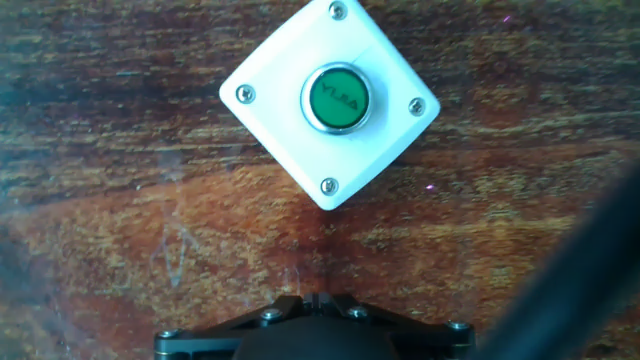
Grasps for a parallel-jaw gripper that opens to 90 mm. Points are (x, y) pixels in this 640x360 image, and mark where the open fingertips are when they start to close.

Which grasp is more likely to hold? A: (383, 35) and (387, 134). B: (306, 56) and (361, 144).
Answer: B

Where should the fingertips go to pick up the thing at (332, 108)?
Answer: [[302, 45], [365, 154]]

